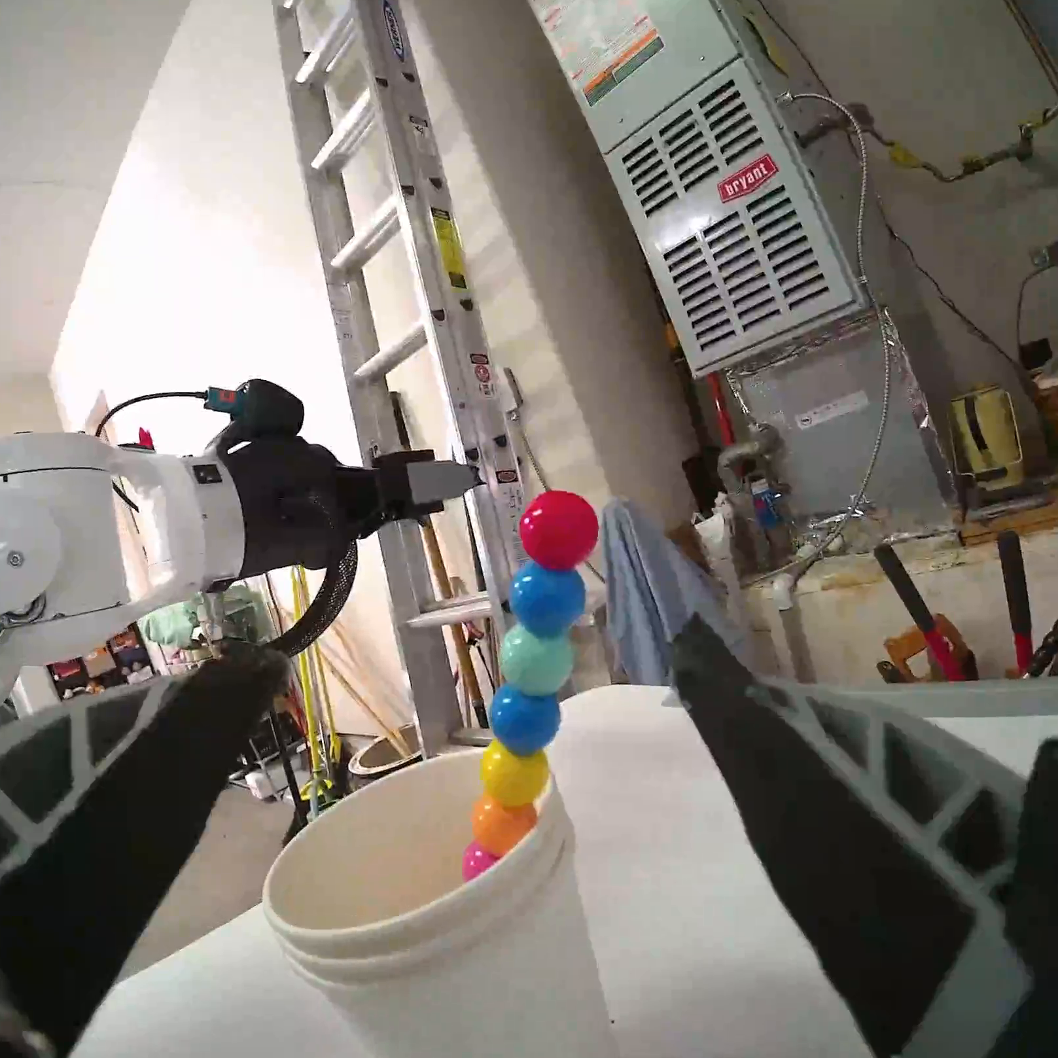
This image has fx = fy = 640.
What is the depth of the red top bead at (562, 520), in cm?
13.8
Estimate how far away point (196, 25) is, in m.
2.190
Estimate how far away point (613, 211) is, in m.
1.830
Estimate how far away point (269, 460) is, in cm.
35.6
